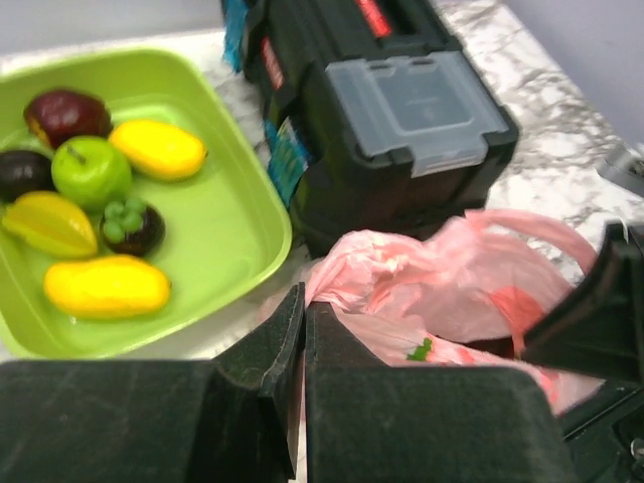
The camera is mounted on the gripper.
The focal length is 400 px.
Give me the depth of the spot at pixel (221,221). Round it.
49 cm.
Please report the distance between the lens and the spot at pixel (511,98). Round it.
69 cm.
The spot at pixel (511,98) from the spot at pixel (576,189), distance? Round it.
20 cm.
what's the real distance the spot at pixel (29,132) to the spot at pixel (221,221)
Round it.
25 cm.
I need to know: is the spot at pixel (474,71) nearer the camera than the spot at pixel (29,132) is?
Yes.
is the spot at pixel (523,40) further away than 60 cm from cam
Yes.
How far is the spot at pixel (418,94) from me, looking through this camera? Round it.
35 cm.
